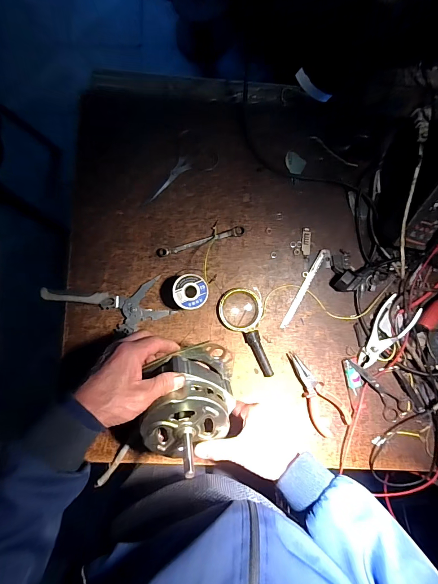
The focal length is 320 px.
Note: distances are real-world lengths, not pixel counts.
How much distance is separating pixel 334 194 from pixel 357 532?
462 millimetres

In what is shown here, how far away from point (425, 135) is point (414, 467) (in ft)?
1.698

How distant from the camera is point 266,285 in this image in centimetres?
51.8

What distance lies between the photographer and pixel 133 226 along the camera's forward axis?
1.669ft

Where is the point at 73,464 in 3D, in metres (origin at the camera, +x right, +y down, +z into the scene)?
(-0.144, 0.170, 0.311)

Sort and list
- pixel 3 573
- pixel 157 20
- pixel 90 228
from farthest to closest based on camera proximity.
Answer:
pixel 157 20, pixel 90 228, pixel 3 573

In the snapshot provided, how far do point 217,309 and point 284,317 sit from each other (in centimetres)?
11.2

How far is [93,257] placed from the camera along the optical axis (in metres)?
0.502

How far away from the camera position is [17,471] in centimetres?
27.3

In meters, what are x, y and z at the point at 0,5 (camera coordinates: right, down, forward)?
(-0.834, -1.095, 1.205)

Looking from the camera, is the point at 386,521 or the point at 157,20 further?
the point at 157,20

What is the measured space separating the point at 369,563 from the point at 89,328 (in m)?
0.456

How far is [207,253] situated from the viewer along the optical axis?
1.672ft

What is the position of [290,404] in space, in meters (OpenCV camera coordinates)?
(0.120, 0.187, 0.526)

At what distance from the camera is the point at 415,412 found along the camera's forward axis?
1.722 feet

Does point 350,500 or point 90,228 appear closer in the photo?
point 350,500

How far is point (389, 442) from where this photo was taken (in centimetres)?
53.0

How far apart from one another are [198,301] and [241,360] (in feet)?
0.419

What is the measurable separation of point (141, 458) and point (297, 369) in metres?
0.286

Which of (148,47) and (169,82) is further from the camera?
(148,47)

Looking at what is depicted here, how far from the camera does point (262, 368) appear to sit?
50.8 cm

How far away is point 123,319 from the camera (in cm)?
50.0

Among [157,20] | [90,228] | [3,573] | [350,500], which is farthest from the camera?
[157,20]
